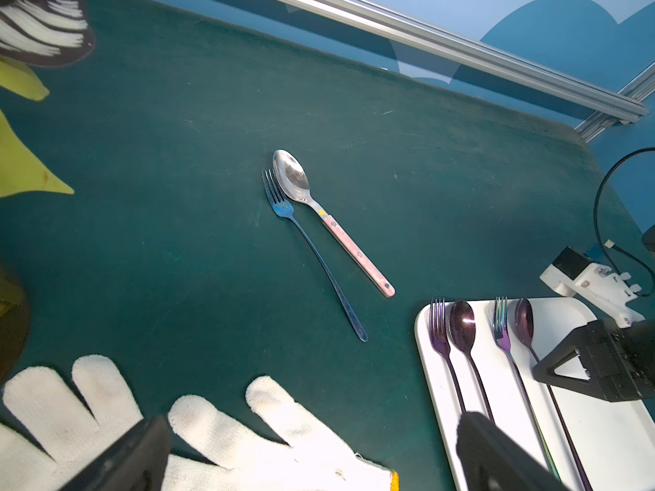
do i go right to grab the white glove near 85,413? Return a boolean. false
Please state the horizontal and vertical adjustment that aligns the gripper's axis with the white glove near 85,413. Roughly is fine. 0.16 meters left / 0.11 meters down
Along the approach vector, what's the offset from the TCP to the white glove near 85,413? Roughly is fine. 0.08 meters
